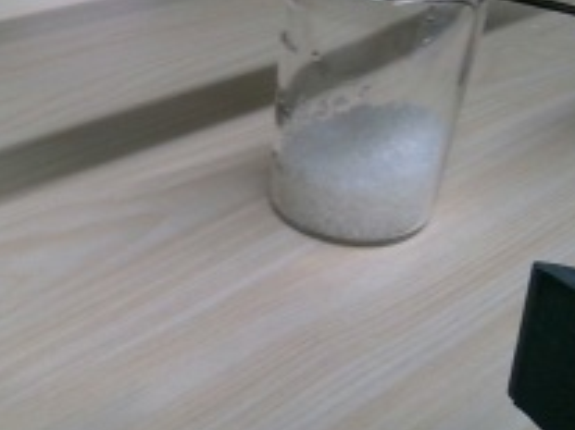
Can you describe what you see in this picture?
A clear glass container partly filled with white granules stands on a light wood-grain surface, with a dark object at the lower right edge.
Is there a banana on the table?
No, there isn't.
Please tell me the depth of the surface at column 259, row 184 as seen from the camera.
27.9 cm
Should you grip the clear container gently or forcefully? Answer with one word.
Gently
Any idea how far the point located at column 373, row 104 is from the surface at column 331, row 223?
4.8 cm
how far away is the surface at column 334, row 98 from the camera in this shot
22.6 cm
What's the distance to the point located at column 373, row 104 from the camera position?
22.4 cm
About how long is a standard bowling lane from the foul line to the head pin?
It is about 18.3 metres, or 60 feet, long.
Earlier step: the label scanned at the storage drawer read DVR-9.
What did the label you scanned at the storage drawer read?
The label read DVR-9.
